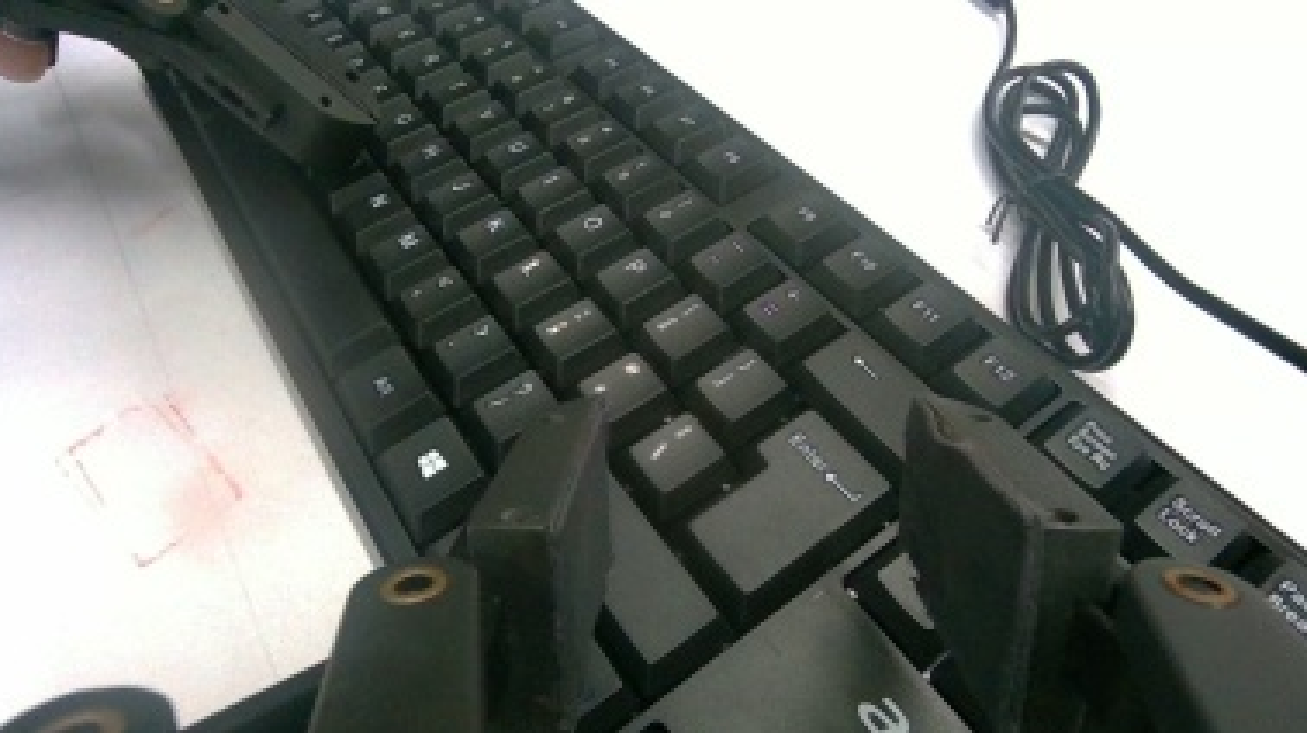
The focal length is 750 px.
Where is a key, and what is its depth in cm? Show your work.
Pixel: (817, 503)
Endpoints: (704, 577), (858, 454)
Apparent span = √((858 - 704)² + (577 - 454)²) = 197 px
Actual span ≈ 3.6 cm
Distance = focal length · actual span / apparent span = 750 · 3.6 / 197 = 13.7 cm
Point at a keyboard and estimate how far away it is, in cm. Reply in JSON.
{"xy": [572, 243], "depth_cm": 17.3}
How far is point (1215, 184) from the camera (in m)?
0.212
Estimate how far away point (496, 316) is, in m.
0.169
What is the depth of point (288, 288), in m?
0.176
